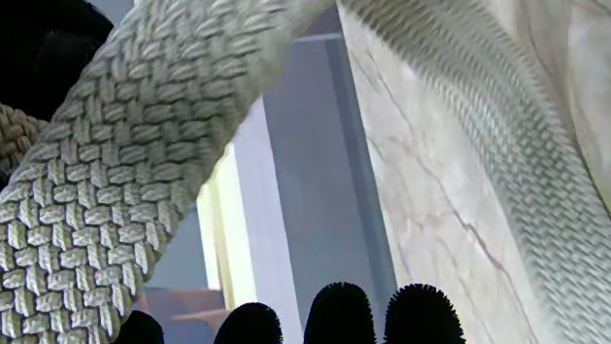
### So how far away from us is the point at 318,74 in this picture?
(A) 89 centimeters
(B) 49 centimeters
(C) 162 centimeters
(B)

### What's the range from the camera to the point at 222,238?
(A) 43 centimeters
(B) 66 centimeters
(A)

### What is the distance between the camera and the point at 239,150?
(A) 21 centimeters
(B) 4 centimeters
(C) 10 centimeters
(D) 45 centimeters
(D)

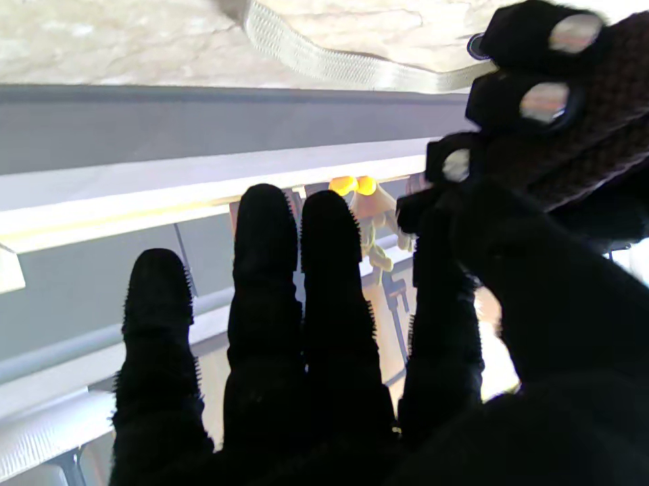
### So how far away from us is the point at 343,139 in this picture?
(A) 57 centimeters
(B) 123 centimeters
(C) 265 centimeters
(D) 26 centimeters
(A)

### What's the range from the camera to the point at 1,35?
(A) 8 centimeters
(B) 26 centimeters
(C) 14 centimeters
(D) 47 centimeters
(B)

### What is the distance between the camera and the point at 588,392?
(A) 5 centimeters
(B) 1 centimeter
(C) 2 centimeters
(A)

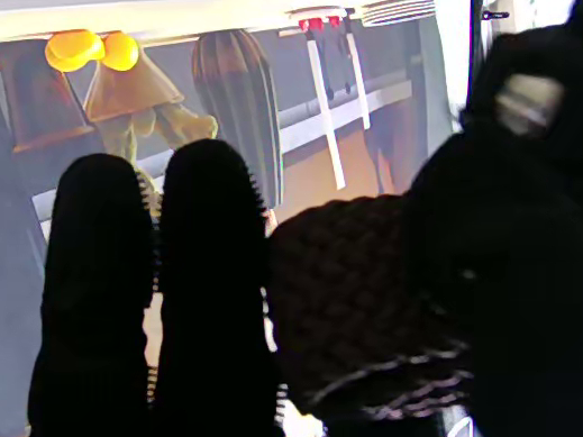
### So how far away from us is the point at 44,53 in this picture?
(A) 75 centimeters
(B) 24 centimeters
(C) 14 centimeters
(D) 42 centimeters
(D)

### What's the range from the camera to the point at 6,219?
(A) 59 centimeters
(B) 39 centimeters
(B)

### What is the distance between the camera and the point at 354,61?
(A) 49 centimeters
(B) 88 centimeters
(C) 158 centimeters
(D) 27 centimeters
(B)

